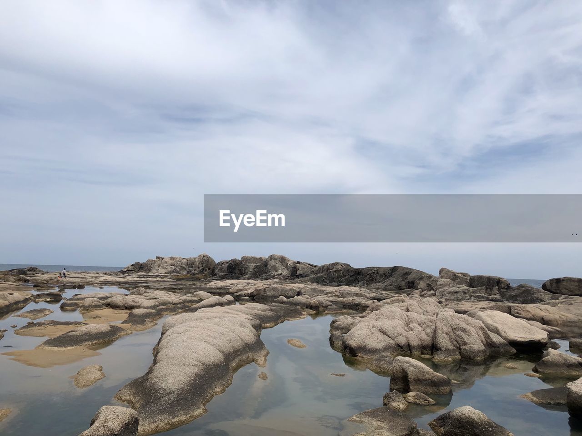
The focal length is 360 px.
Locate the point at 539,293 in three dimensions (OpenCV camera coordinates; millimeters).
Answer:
(35691, 10789, 51375)

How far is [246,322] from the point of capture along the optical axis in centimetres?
2864

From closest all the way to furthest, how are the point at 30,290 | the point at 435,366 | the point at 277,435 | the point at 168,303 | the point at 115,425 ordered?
the point at 115,425, the point at 277,435, the point at 435,366, the point at 168,303, the point at 30,290

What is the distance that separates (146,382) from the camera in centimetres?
1547

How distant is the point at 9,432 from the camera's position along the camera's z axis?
40.3 ft

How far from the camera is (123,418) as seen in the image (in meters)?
11.1

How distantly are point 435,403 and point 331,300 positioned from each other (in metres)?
39.6

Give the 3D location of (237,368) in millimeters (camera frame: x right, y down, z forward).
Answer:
(-3122, 8735, 20766)

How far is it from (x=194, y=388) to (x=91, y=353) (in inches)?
433

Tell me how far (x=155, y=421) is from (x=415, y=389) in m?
11.8

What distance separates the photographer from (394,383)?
17984 millimetres

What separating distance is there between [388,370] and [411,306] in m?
12.0

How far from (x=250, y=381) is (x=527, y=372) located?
17.9m

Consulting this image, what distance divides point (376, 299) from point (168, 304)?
105ft

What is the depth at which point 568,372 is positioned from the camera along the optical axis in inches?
866

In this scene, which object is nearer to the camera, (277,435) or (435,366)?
(277,435)

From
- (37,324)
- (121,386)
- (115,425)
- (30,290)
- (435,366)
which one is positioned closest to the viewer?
(115,425)

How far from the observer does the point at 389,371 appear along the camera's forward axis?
21.9 meters

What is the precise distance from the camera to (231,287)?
74500 mm

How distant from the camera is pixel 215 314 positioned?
97.0 ft

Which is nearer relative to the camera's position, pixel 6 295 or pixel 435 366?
pixel 435 366

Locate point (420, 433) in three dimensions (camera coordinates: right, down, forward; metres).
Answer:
(4.48, 7.49, 12.42)
